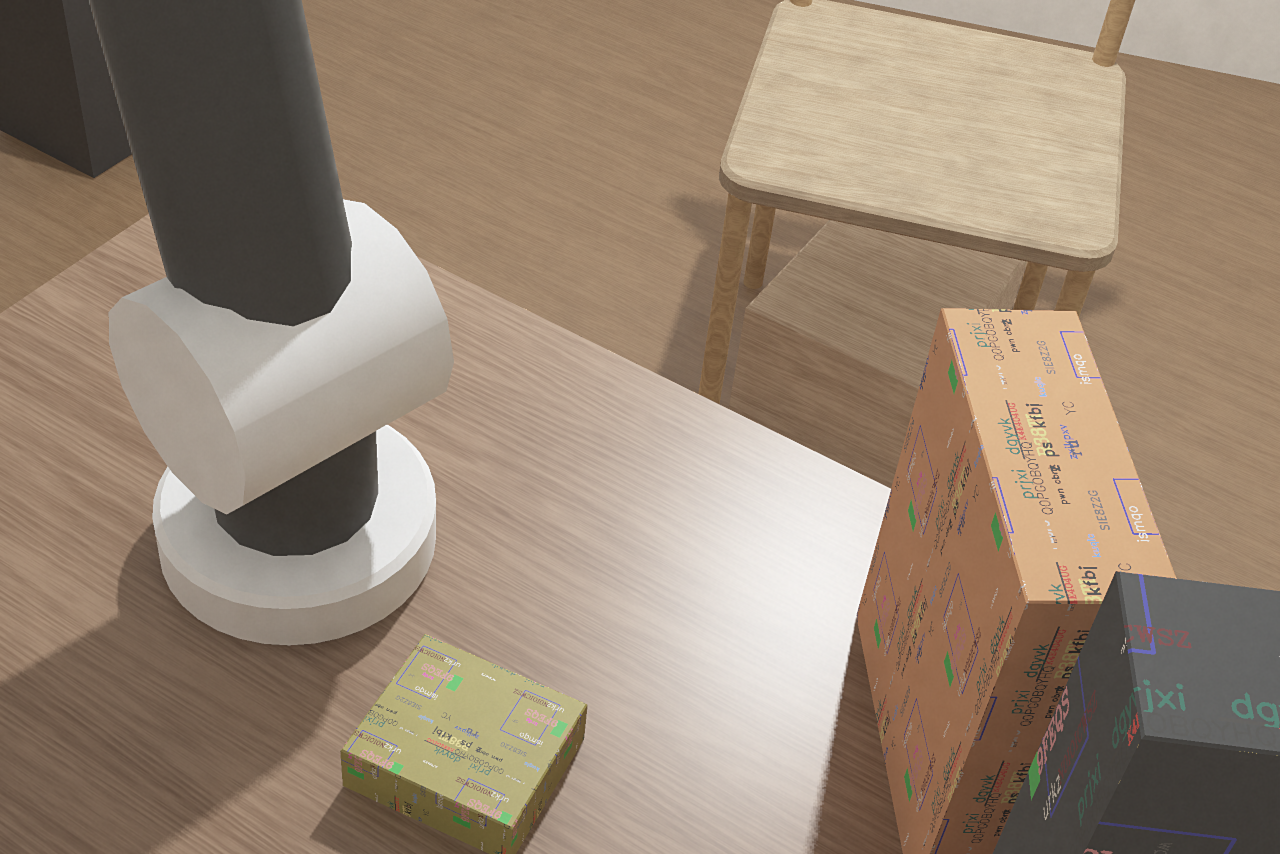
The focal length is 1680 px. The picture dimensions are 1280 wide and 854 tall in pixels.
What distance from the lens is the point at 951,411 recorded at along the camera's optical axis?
2.226ft

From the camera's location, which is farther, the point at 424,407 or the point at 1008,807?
the point at 424,407

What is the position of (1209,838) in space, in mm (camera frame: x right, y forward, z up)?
(151, 445, -109)

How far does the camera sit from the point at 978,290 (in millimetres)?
2137

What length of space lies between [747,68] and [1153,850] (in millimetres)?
2486

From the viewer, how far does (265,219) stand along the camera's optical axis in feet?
2.21

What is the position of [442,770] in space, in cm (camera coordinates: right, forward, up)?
(-8.5, 72.1, -14.8)

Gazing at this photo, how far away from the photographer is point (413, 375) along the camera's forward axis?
74.3cm

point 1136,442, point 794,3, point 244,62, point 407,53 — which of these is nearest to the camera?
point 244,62

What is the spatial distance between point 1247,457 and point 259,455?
6.020 ft

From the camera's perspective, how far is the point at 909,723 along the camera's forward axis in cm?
73.5

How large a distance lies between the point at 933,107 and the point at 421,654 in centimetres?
136.1

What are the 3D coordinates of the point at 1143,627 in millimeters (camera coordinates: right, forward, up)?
(133, 442, -53)

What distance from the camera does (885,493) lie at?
0.90 m

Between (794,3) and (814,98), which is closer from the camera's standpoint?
(814,98)

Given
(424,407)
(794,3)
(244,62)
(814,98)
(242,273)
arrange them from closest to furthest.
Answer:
(244,62)
(242,273)
(424,407)
(814,98)
(794,3)

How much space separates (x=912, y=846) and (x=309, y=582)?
0.30 meters

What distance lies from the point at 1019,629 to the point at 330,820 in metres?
0.32

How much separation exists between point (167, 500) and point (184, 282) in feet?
0.50

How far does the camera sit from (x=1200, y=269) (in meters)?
2.54

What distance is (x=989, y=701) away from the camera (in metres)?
0.62

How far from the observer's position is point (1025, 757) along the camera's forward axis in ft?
2.14
